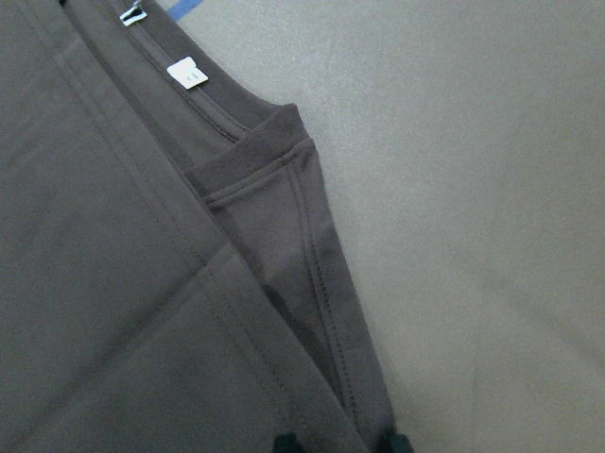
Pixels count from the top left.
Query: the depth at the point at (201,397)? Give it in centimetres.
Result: 17.0
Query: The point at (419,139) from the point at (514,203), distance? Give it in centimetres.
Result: 4.5
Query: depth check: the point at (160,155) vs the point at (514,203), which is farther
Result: point at (160,155)
